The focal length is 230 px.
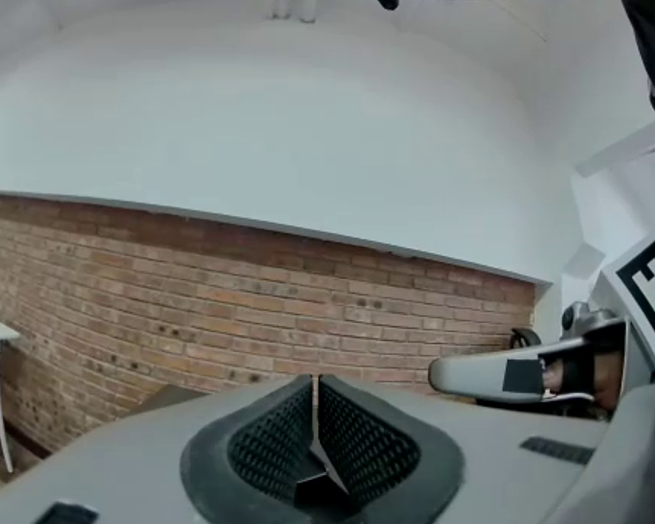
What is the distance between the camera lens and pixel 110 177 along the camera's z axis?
0.664m

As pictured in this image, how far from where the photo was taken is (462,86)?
1165mm

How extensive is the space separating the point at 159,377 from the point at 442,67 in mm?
2294

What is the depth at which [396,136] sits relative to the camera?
3.107ft

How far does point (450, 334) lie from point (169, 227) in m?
1.320

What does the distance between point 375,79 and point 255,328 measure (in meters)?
1.324

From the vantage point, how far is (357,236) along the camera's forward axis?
0.827 m

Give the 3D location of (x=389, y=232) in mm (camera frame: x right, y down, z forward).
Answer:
(235, -113, 856)

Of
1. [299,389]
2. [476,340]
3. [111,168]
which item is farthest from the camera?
[476,340]

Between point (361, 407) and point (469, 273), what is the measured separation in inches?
47.86

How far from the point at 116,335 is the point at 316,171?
1047mm

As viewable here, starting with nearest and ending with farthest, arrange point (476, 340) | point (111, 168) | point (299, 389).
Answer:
point (299, 389) < point (111, 168) < point (476, 340)

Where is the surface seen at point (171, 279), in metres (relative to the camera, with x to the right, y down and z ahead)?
(-0.613, 0.071, 0.789)

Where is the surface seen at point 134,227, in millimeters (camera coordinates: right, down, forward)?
(-814, -145, 783)

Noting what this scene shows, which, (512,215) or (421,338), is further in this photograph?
(512,215)

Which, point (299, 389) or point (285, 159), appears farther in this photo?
point (285, 159)

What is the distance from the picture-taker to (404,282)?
3.218 ft

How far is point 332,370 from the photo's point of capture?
854 mm

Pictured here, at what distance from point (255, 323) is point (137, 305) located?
491 mm

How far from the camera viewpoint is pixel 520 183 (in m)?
1.092

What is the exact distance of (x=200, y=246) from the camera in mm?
835

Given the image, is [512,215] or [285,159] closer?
[285,159]

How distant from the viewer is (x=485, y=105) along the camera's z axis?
3.852 feet
